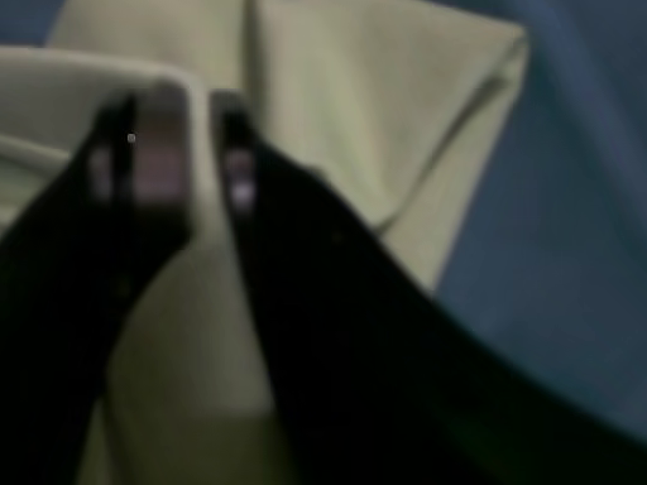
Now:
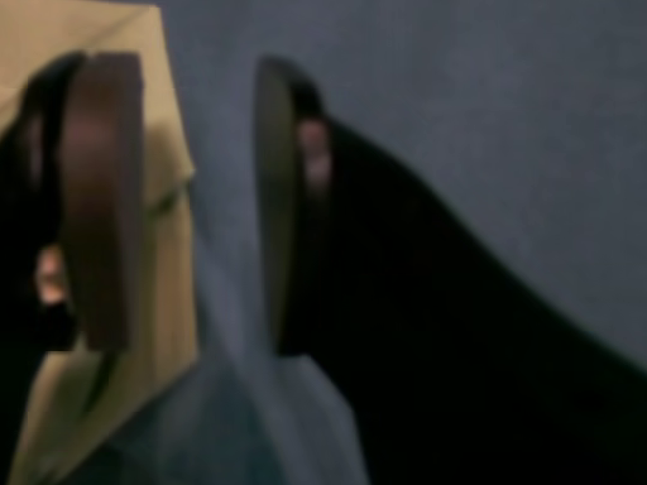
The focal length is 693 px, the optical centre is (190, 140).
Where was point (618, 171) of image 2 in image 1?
out of view
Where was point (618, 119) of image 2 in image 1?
out of view
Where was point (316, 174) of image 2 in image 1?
on the gripper
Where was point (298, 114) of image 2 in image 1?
on the gripper
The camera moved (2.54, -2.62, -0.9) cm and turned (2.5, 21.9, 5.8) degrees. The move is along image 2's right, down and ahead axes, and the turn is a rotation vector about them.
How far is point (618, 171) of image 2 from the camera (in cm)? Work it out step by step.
Same point in image 1: out of view, so can't triangulate
Depth by eye ~ 12.8 cm
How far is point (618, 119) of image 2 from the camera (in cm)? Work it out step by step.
Same point in image 1: out of view, so can't triangulate
Depth by eye ~ 13.0 cm
